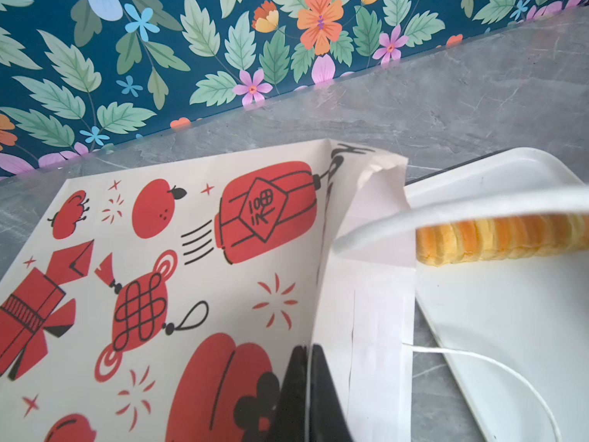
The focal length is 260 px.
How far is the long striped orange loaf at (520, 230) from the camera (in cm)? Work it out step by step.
Real span ≈ 3.8 cm
Edges: (519, 216), (524, 257)
Apparent span = √((524 - 519)² + (257 - 216)²) = 41 px
Depth = focal length · real span / apparent span = 260 · 3.8 / 41 = 24.1 cm
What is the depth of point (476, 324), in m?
0.23
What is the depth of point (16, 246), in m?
0.32
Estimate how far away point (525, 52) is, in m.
0.41
